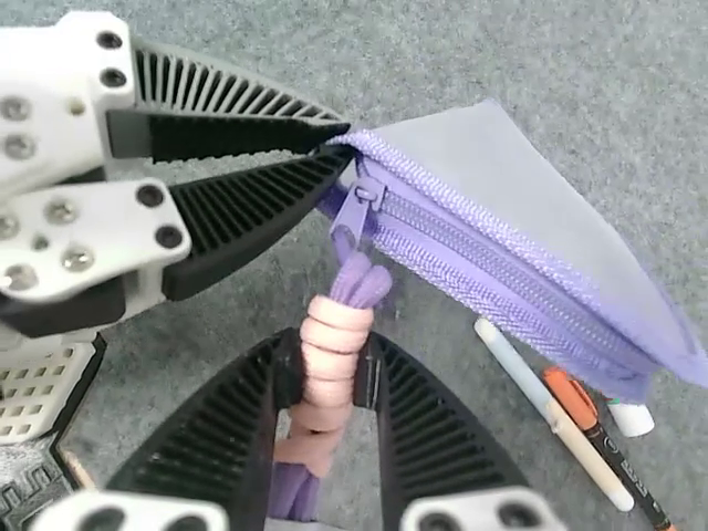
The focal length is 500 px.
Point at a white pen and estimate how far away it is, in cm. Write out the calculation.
Position in the image: (561, 425)
Edges: (478, 320), (629, 509)
Size in the image = √((629 - 478)² + (509 - 320)²) = 242 px
Actual size ≈ 13.8 cm
Depth = focal length · actual size / size in the image = 500 · 13.8 / 242 = 28.5 cm
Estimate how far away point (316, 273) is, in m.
0.30
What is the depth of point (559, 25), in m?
0.35
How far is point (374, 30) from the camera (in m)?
0.34
